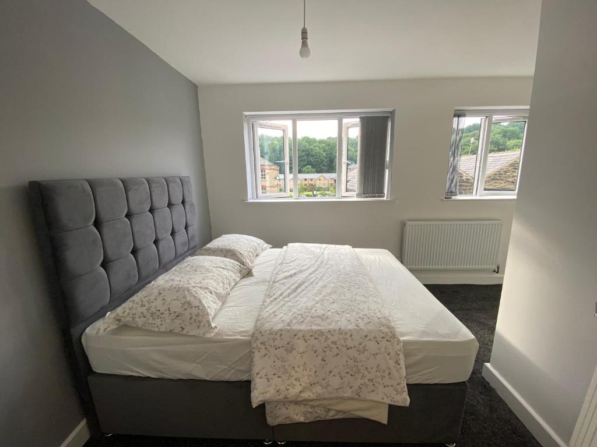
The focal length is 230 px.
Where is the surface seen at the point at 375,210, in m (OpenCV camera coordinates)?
(0.94, -0.16, 2.80)

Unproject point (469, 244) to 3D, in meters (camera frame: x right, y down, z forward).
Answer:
(2.08, 0.26, 2.77)

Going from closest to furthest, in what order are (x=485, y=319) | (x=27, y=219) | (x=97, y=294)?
1. (x=27, y=219)
2. (x=97, y=294)
3. (x=485, y=319)

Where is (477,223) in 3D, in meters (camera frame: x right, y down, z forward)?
(2.14, 0.00, 2.71)

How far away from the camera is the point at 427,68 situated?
7.25 feet

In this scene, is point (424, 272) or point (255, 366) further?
point (424, 272)

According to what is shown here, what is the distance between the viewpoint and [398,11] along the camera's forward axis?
4.65 feet

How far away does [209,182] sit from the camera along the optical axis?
2.74m

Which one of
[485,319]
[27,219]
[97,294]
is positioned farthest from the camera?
[485,319]

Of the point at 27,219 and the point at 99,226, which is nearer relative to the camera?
the point at 27,219

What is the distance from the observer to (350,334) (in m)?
1.09

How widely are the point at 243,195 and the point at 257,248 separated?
87cm

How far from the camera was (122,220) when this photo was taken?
1331mm

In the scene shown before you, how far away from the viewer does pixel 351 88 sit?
8.27 feet

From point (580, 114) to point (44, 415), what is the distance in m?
2.86

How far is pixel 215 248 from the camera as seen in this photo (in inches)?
75.7

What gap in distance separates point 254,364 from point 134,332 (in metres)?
0.66

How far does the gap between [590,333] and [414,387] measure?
81 cm

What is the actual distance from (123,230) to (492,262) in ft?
12.3

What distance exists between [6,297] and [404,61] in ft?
9.90

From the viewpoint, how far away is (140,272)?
1.47 metres

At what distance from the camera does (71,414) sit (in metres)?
1.18
